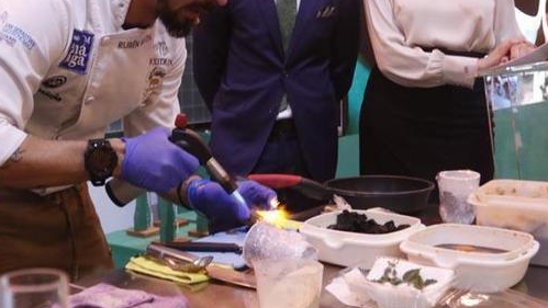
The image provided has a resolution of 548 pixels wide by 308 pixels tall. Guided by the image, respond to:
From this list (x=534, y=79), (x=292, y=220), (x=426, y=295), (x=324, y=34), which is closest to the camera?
(x=426, y=295)

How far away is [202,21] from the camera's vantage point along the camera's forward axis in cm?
254

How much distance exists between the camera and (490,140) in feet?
7.91

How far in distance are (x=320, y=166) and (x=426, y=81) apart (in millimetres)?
513

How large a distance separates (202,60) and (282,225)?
4.01 ft

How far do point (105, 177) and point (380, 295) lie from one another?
22.9 inches

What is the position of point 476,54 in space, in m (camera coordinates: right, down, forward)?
(0.63, -0.31, 2.33)

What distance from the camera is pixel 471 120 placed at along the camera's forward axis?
2.41m

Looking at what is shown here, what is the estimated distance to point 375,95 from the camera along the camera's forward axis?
8.21ft

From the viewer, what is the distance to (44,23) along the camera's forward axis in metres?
1.37

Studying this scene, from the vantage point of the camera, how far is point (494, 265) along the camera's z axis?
4.09 feet

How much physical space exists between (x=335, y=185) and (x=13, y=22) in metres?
0.87

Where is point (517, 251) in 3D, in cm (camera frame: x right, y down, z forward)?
(42, 17, 132)

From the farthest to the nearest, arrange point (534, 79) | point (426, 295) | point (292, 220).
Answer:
point (534, 79), point (292, 220), point (426, 295)

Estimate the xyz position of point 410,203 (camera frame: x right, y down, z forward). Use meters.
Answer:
(0.31, 0.11, 1.70)

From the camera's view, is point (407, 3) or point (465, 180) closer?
point (465, 180)

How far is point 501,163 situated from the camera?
2.19 metres

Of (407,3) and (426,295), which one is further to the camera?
(407,3)

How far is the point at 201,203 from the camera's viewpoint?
1.60 m

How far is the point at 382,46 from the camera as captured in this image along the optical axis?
7.52ft

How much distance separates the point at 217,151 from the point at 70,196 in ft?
2.98

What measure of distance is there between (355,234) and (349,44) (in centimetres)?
136

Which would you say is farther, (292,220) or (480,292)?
(292,220)
